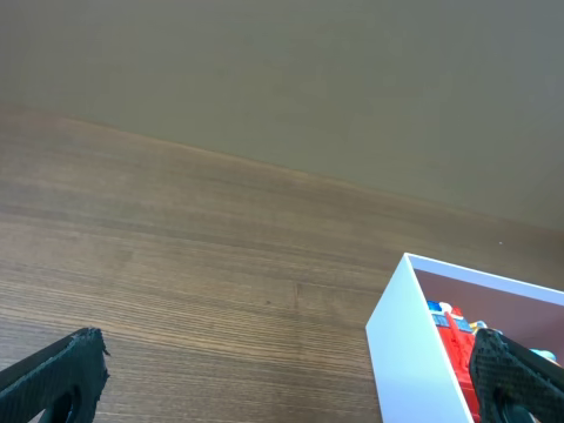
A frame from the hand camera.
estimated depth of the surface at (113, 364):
264 millimeters
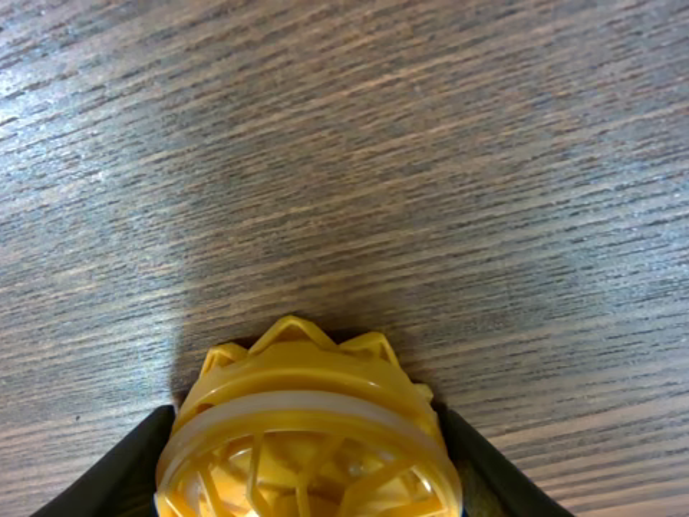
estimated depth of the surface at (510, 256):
81 millimeters
